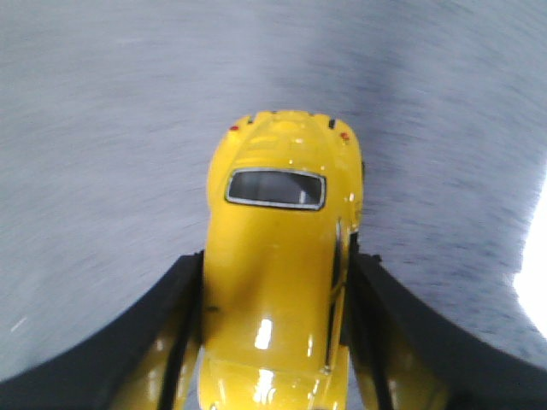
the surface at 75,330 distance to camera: 31 cm.
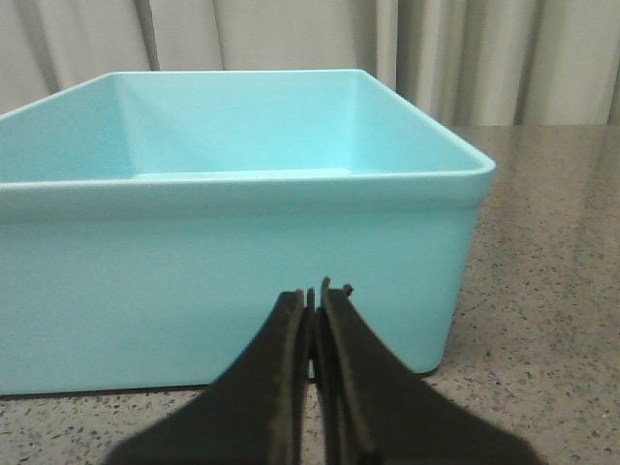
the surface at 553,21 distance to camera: 65 cm.
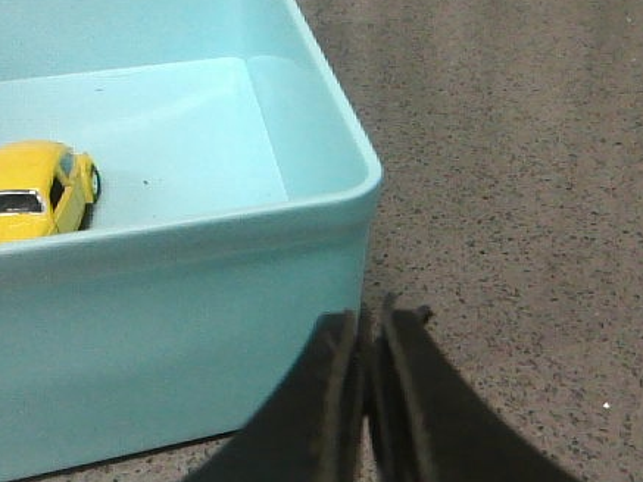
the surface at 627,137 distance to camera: 40 cm.
